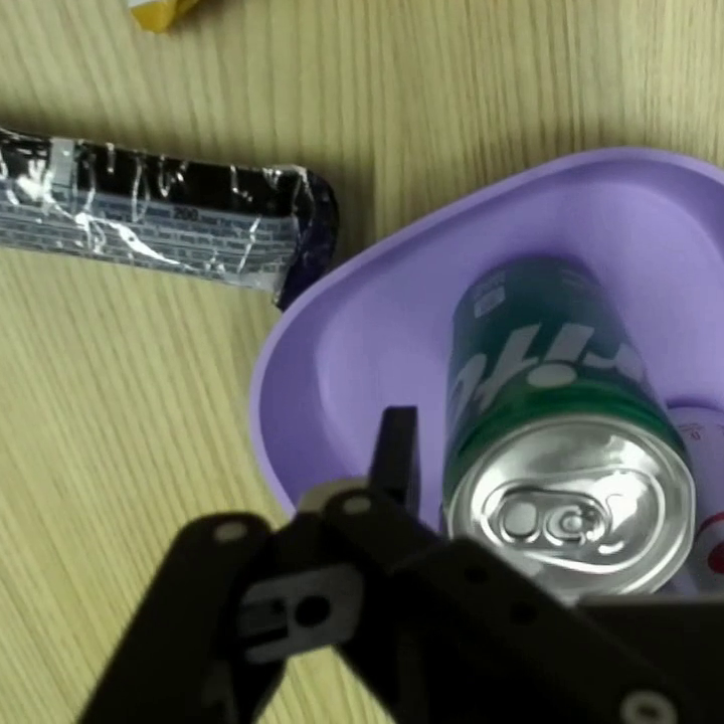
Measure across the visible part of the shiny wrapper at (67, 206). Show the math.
Actual size ≈ 3.4 cm
Edge pixels: (59, 252), (79, 140)
Size in pixels = √((79 - 59)² + (252 - 140)²) = 114 px
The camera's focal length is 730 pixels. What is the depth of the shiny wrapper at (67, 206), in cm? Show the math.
Distance from the camera = focal length · actual size / size in pixels = 730 · 3.4 / 114 = 21.8 cm
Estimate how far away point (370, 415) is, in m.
0.269
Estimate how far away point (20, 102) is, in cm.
22.0
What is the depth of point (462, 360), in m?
0.200
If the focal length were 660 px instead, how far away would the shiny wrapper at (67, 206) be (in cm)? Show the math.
Distance from the camera = focal length · actual size / size in pixels = 660 · 3.4 / 114 = 19.7 cm
